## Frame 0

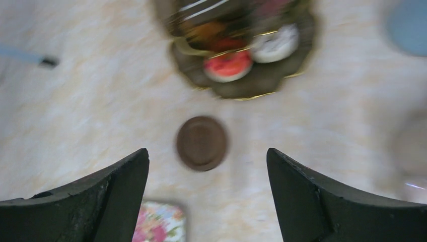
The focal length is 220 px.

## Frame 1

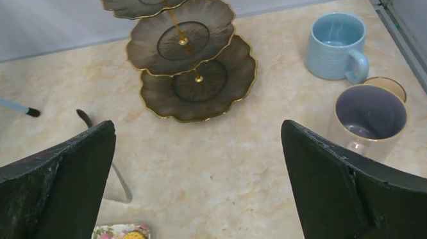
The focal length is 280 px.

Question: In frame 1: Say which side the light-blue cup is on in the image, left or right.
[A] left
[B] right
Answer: [B]

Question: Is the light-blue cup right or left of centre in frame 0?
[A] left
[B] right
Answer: [B]

